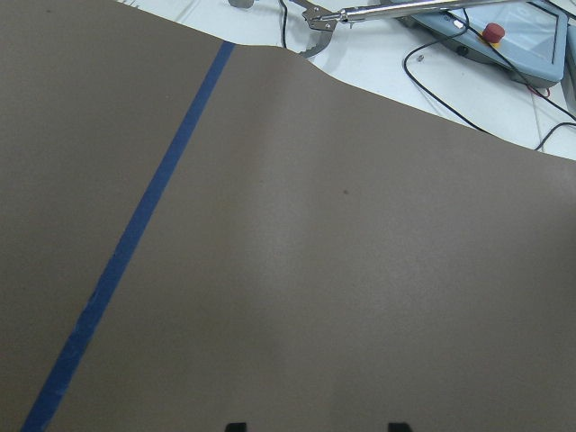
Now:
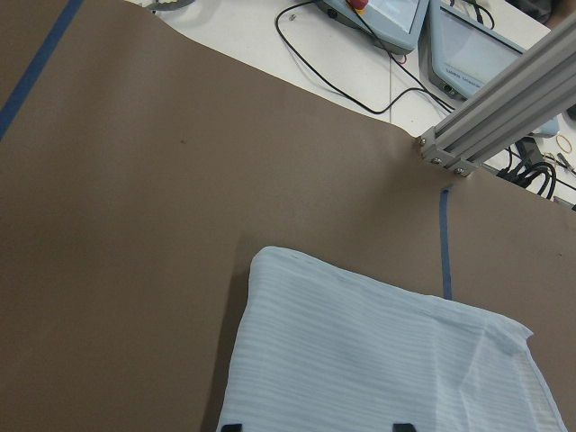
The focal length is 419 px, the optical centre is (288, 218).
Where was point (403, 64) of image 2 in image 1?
[548, 97]
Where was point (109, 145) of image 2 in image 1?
[271, 198]
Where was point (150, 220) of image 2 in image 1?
[323, 286]
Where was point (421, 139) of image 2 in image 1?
out of view
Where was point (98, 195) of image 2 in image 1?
[264, 257]
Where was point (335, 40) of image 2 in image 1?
[468, 78]
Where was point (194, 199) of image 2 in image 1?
[368, 258]
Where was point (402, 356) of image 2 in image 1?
out of view
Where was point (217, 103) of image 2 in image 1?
[377, 146]
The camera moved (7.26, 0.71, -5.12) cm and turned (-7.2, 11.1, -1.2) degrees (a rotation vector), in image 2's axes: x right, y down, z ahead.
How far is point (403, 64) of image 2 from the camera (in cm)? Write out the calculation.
Match in image 1: (548, 97)
Lens distortion: small
Without the rotation = (548, 97) rotated by (7.2, -11.1, 1.2) degrees = (457, 57)
Parallax in x = 457 - 403 = 54 px
Pixels from centre = 457 - 288 = 169 px
Depth = (focal length · move right - pixels from centre · move ahead) / parallax = (419 · 7.26 - 169 · (-5.12)) / 54 = (3041.94 - (-865.28)) / 54 = 3907.22 / 54 = 72.4 cm
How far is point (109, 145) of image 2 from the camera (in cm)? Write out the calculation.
Match in image 1: (271, 198)
Lens distortion: small
Without the rotation = (271, 198) rotated by (7.2, -11.1, 1.2) degrees = (188, 142)
Parallax in x = 188 - 109 = 79 px
Pixels from centre = 188 - 288 = -100 px
Depth = (focal length · move right - pixels from centre · move ahead) / parallax = (419 · 7.26 - (-100) · (-5.12)) / 79 = (3041.94 - 512) / 79 = 2529.94 / 79 = 32.0 cm
